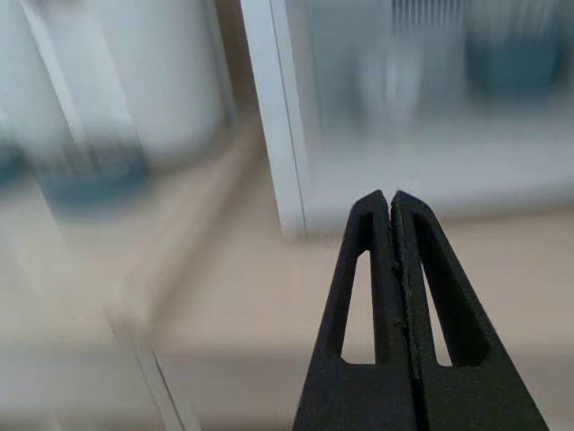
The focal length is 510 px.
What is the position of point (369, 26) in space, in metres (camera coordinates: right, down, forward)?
(0.094, -0.213, 0.575)

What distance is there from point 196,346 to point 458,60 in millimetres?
440

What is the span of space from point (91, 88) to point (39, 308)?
29.4 centimetres

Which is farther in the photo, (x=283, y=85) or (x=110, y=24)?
(x=110, y=24)

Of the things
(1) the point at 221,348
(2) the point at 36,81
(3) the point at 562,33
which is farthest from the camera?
(2) the point at 36,81

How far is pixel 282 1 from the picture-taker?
0.374 m

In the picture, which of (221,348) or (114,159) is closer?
(221,348)

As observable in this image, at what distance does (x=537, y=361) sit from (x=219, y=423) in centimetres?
25.8

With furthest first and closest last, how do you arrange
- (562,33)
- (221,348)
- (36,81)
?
(36,81) > (562,33) > (221,348)

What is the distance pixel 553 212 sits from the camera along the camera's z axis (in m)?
0.446

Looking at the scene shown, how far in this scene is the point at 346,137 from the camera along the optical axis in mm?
535

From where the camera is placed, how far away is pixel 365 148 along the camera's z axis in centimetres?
50.4

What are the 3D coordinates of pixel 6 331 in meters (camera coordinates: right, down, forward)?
(-0.216, 0.091, 0.415)

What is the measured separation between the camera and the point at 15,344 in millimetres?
405

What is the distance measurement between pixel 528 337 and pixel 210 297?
24.6cm

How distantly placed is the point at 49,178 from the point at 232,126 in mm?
250

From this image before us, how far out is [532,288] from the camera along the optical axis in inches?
14.47

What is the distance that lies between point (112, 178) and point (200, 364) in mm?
275

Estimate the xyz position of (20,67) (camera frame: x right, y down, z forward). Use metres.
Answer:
(-0.335, -0.187, 0.693)

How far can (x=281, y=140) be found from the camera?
0.427 meters

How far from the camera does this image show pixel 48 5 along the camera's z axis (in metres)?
0.579

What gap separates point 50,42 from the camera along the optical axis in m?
0.613
